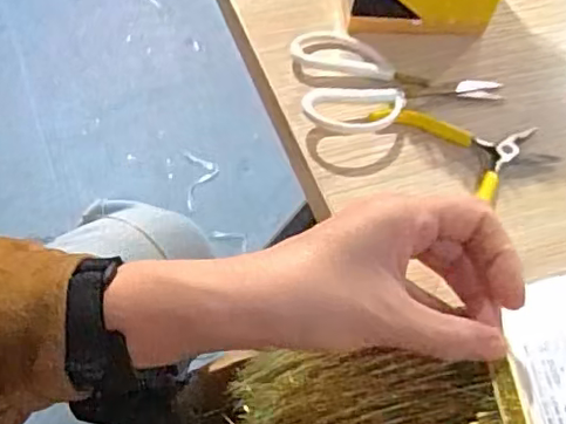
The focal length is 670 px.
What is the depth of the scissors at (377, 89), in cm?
44.9
